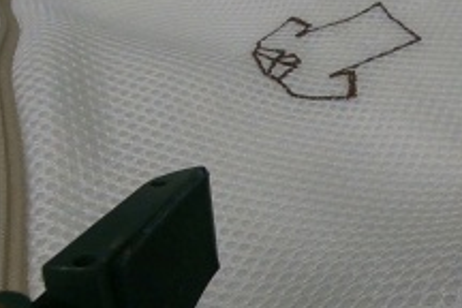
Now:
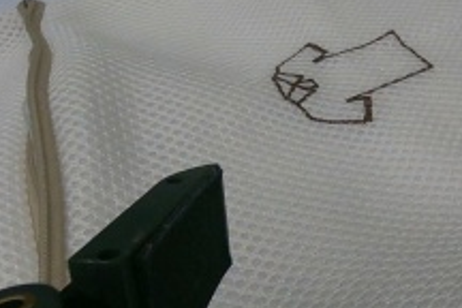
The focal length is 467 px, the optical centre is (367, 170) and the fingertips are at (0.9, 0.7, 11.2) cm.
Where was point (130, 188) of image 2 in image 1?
[98, 169]
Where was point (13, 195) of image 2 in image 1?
out of view
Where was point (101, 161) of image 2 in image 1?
[67, 141]
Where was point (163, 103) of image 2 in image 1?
[135, 81]
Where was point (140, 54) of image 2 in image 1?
[114, 30]
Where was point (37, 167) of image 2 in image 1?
out of view
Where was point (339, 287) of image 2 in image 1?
[315, 270]
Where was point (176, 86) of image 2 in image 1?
[150, 63]
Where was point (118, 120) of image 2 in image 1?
[87, 99]
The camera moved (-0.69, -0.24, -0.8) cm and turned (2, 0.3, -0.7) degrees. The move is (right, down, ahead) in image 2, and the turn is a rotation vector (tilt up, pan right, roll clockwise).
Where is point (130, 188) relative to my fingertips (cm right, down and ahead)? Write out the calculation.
Match in image 1: (98, 169)
Lens distortion: small
Without the rotation = (98, 169) rotated by (-2, -0.3, 0.7) degrees = (95, 182)
Parallax in x = 95 − 130 = -35 px
Pixels from centre = 95 − 367 = -272 px
Depth = (focal length × move right − pixels from centre × move ahead) / parallax = (467 × (-0.69) − (-272) × (-0.8)) / (-35) = (-322.23 − 217.6) / (-35) = -539.83 / (-35) = 15.4 cm
Right of the camera = (x − centre x) × depth / focal length = (130 − 367) × 15.4 / 467 = -7.8 cm
Down from the camera = (y − centre y) × depth / focal length = (188 − 170) × 15.4 / 467 = 0.6 cm
From the fingertips = (right, down, depth) − fingertips = (-7.8, 0.6, 15.4) − (0.9, 0.7, 11.2) = (-8.7, -0.1, 4.2) cm
Between the fingers? no
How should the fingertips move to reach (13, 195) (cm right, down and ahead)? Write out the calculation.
Match in image 1: out of view, so can't triangulate
Depth by eye ≈ 16.3 cm
Right of the camera = (x − centre x) × depth / focal length = (13 − 367) × 16.3 / 467 = -12.4 cm
Down from the camera = (y − centre y) × depth / focal length = (195 − 170) × 16.3 / 467 = 0.9 cm
From the fingertips = (right, down, depth) − fingertips = (-12.4, 0.9, 16.3) − (0.9, 0.7, 11.2) = (-13.3, 0.2, 5.1) cm
Between the fingers? no
